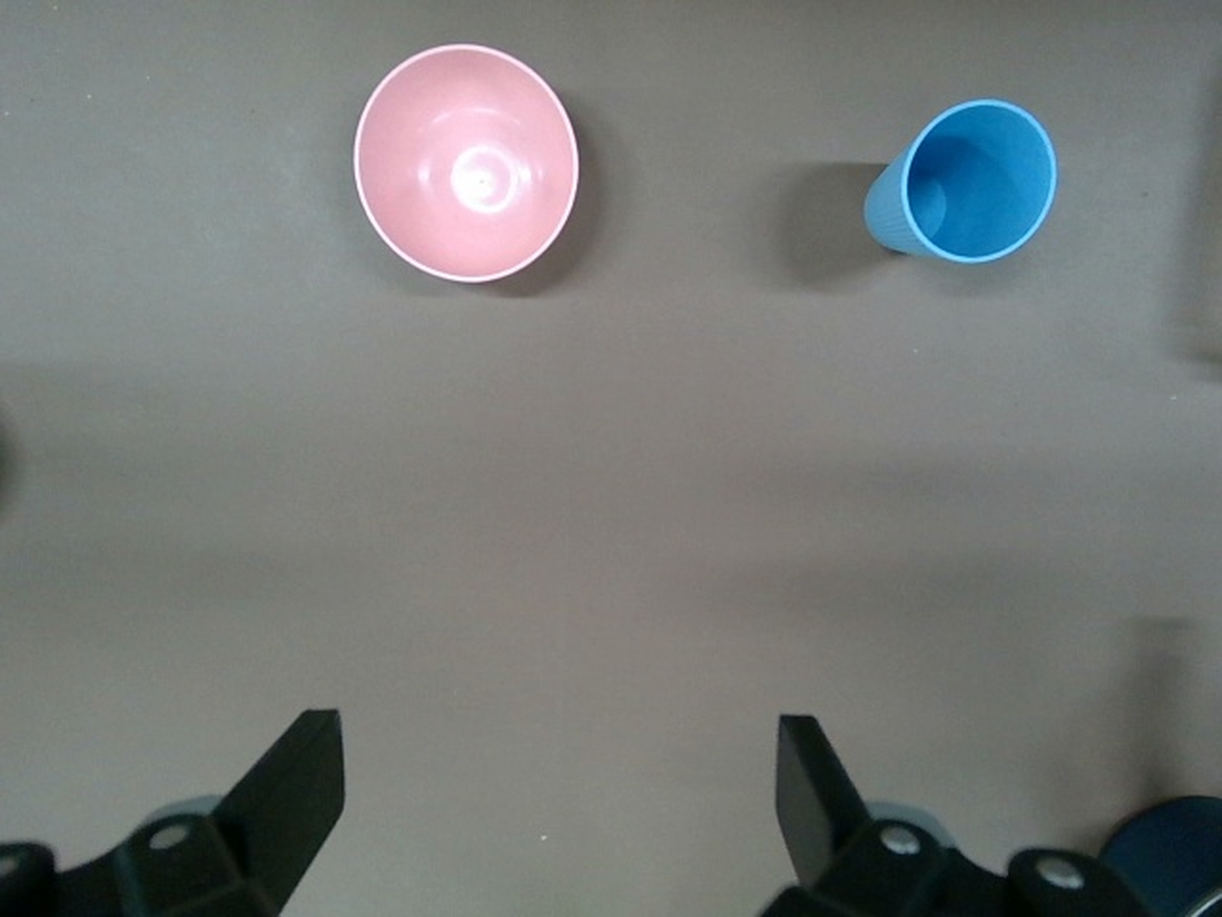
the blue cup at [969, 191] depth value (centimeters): 46
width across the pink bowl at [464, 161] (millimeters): 136
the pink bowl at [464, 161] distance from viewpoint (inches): 19
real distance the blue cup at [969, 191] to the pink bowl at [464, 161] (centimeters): 32
